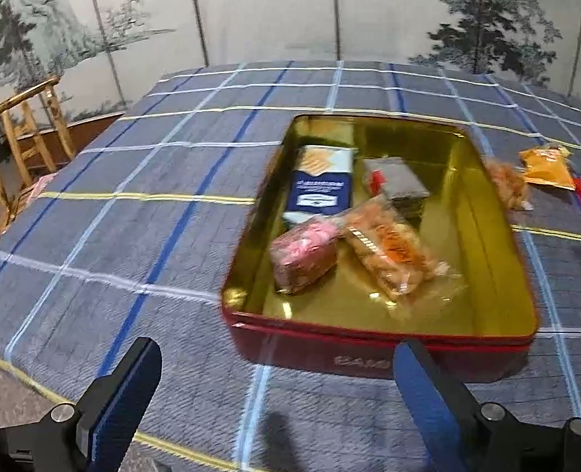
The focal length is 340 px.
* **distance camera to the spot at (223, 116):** 18.2 inches
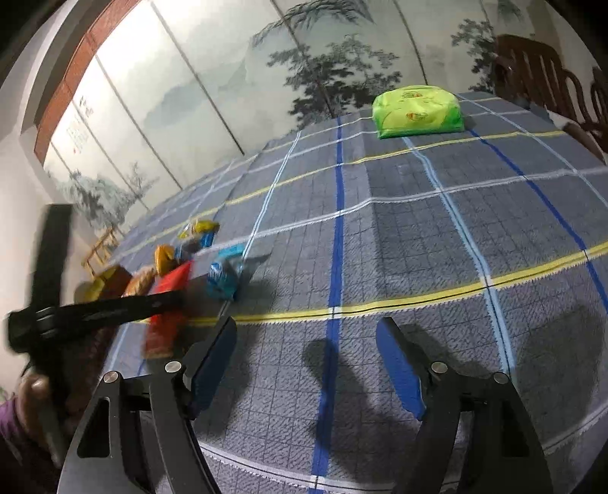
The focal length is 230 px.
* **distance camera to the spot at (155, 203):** 55.5 inches
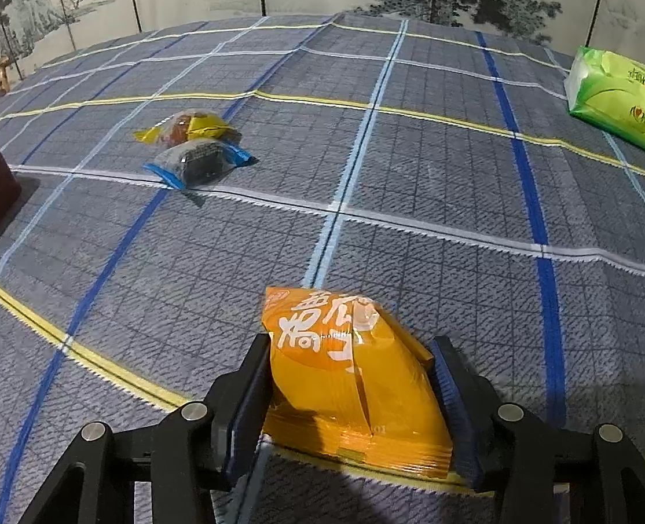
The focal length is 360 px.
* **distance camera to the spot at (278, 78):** 10.9 inches
